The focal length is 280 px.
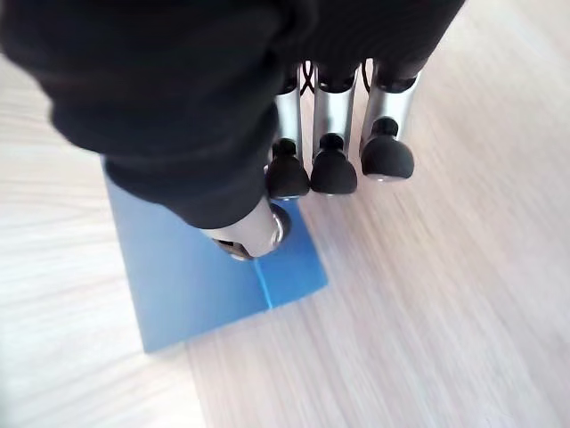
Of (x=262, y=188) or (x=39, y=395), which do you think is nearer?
(x=262, y=188)

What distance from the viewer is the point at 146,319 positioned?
283 mm

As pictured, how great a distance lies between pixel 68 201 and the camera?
33.3 centimetres

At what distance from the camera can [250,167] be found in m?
0.074

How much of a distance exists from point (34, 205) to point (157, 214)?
0.171 m

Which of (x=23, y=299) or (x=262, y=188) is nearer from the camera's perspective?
(x=262, y=188)

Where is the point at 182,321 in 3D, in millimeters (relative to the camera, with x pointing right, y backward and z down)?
(-76, -240, 80)

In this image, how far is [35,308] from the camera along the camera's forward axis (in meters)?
0.277

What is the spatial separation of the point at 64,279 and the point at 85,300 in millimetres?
32

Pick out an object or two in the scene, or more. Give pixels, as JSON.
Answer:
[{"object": "blue folder", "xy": [197, 276]}]

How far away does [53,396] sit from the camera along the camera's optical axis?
251mm

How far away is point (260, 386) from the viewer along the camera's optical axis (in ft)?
0.855

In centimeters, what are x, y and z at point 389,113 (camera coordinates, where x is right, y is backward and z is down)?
(5.1, -12.2, -4.9)

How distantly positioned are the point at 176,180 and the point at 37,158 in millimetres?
389

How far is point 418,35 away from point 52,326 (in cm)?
35.4

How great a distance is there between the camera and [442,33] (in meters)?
0.075

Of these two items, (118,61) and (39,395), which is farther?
(39,395)

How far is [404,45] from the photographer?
0.245 feet
